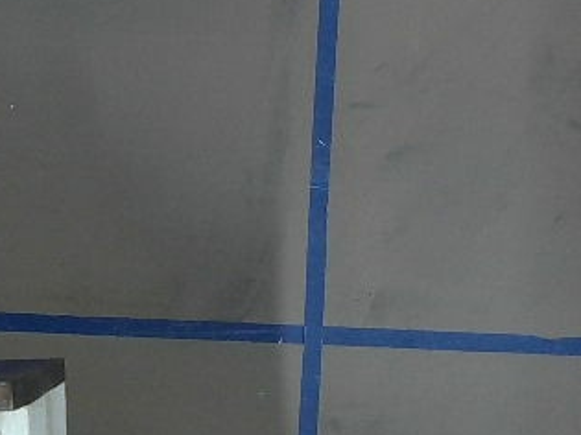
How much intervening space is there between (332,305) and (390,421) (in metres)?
0.069

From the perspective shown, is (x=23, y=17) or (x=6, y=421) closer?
(x=6, y=421)

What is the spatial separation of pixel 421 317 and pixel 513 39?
15.0 centimetres

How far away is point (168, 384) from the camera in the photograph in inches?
17.47

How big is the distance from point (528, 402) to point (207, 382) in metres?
0.170

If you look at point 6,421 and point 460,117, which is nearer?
point 6,421

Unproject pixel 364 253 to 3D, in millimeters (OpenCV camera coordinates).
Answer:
(38, 19, 448)

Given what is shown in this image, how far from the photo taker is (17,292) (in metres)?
0.438

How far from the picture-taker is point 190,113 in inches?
17.38

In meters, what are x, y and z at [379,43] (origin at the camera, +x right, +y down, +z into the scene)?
(0.045, -0.089, 0.446)

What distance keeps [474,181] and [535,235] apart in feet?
0.139

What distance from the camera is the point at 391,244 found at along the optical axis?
44.9 centimetres

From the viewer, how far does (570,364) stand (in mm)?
455

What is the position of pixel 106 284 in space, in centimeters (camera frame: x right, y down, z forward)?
(-9.6, 3.5, 44.1)

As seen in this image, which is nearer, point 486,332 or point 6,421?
point 6,421

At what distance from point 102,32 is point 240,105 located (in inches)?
3.13

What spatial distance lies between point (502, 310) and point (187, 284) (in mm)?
165

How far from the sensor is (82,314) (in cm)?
44.0

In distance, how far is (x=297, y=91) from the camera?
444mm

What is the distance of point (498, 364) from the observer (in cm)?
45.3

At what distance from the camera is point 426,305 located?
0.451m
